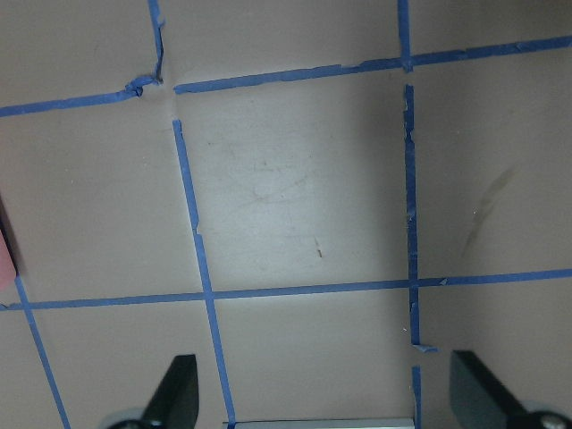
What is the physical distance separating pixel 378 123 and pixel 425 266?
0.168 m

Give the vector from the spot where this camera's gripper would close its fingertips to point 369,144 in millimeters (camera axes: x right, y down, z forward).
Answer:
(71, -132, 268)

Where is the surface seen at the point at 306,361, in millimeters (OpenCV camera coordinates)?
(22, 180, 512)

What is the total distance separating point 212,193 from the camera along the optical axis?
1.506 feet

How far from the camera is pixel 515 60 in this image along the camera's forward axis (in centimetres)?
39.2

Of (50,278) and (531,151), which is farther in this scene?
(50,278)

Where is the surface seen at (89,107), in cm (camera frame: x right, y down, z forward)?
(-21.2, -11.6, 44.2)

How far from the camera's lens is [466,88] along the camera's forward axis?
1.324 feet

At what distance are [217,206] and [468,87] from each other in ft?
0.936

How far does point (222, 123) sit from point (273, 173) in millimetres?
75

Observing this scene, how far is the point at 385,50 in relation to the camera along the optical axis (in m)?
0.400

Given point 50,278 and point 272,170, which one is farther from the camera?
point 50,278

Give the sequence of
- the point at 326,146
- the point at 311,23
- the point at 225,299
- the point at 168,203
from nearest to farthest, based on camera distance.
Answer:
the point at 311,23, the point at 326,146, the point at 168,203, the point at 225,299

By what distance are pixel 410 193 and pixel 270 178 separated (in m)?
0.150

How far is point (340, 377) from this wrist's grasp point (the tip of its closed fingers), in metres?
0.386

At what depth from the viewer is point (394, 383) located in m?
0.511

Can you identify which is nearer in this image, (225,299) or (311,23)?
(311,23)

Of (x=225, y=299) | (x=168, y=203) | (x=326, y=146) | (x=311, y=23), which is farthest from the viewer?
(x=225, y=299)

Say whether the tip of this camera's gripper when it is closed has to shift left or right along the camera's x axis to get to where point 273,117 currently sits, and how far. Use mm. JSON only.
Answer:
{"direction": "left", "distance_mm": 28}

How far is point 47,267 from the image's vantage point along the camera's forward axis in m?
0.505

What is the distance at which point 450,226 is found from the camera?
446 millimetres

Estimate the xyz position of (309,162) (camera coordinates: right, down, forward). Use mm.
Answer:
(22, -57, 439)

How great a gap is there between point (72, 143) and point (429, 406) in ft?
1.718

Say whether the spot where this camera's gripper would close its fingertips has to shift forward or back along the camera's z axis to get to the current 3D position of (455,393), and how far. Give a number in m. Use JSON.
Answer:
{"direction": "back", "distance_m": 0.018}

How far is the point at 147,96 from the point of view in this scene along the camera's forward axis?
433 mm

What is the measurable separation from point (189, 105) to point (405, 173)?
0.236 m

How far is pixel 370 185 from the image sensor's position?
0.441 metres
